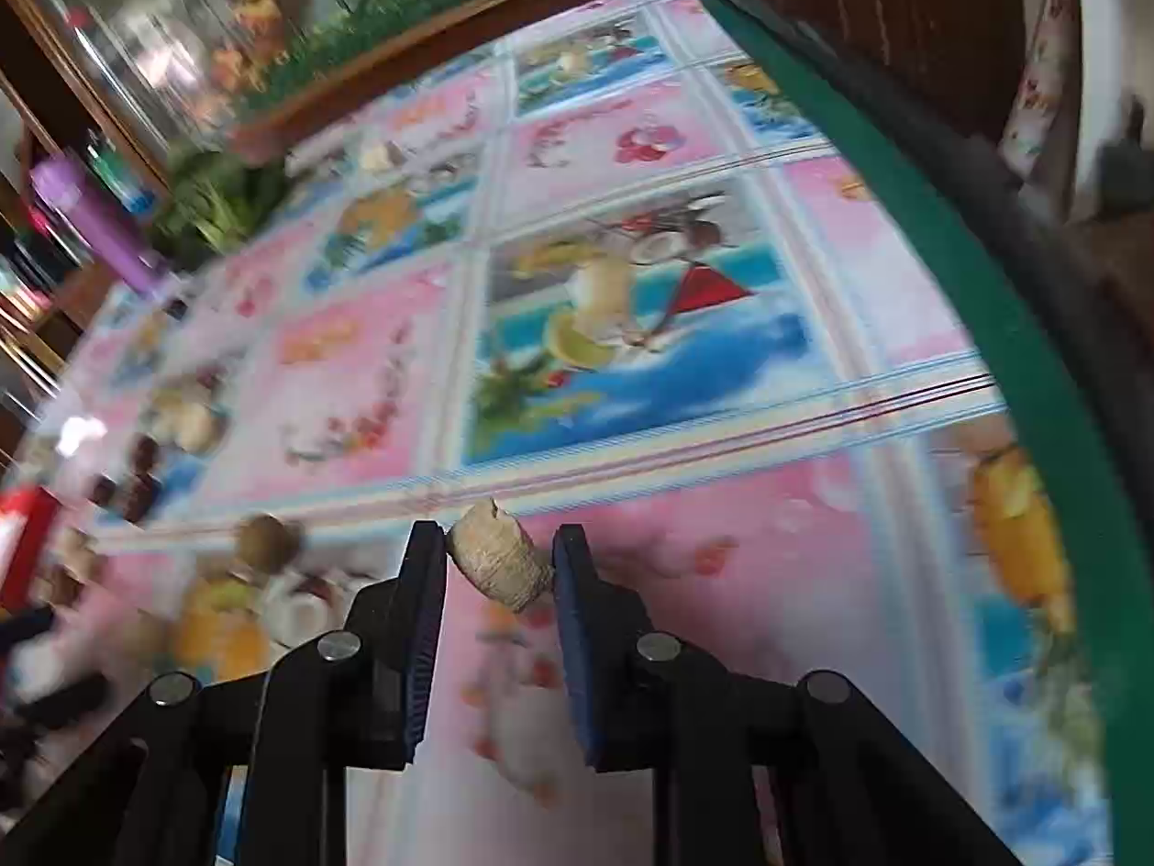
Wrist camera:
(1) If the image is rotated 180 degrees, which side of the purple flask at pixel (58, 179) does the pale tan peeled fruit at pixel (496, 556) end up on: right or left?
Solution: Left.
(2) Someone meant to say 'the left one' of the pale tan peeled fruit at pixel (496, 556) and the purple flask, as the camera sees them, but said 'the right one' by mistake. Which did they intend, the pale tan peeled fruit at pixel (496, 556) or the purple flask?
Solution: The purple flask.
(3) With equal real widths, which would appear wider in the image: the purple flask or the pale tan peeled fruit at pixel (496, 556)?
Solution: The pale tan peeled fruit.
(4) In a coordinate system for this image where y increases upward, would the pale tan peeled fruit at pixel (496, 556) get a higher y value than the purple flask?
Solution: No.
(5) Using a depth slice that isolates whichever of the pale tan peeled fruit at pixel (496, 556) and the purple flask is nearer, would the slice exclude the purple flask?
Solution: Yes.
